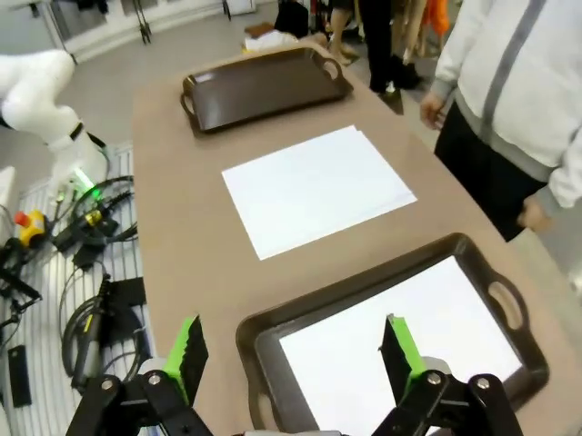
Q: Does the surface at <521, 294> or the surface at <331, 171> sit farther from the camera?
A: the surface at <331, 171>
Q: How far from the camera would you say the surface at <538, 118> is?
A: 48.8 cm
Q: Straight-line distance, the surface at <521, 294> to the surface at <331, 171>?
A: 40.8 cm
